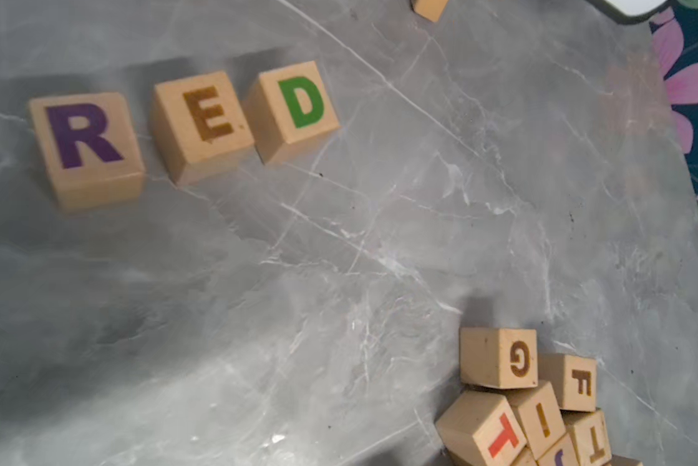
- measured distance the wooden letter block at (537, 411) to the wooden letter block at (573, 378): 3.5 cm.
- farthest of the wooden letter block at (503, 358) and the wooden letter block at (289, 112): The wooden letter block at (503, 358).
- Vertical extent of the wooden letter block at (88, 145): 3.0 cm.
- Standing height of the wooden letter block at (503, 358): 3.0 cm.
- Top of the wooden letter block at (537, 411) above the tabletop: 3.0 cm.
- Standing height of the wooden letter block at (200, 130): 3.0 cm.
